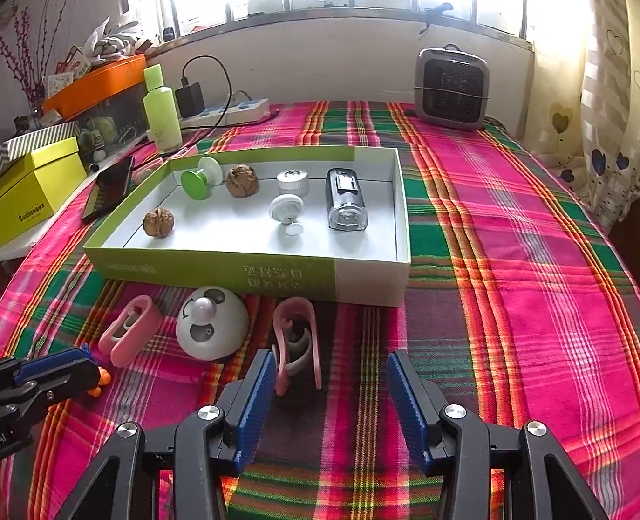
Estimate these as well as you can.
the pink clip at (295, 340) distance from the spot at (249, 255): 5 centimetres
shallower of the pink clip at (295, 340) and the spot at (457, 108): the pink clip at (295, 340)
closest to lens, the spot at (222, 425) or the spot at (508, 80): the spot at (222, 425)
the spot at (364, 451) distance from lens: 10 centimetres
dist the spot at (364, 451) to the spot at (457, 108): 46 centimetres
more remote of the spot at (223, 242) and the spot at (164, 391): the spot at (223, 242)
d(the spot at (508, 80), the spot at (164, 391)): 82 centimetres
